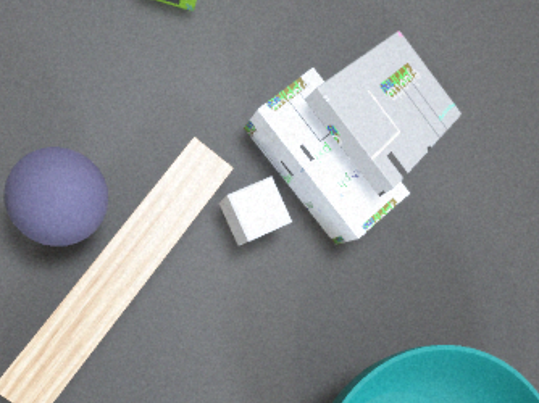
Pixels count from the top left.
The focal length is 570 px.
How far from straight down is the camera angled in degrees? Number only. 19
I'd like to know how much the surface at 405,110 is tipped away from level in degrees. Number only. 24
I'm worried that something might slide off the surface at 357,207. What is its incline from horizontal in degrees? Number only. 0
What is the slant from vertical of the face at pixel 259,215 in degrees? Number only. 90
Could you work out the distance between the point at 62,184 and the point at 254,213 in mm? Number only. 86
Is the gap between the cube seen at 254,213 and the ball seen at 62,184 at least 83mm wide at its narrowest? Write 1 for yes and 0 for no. 0
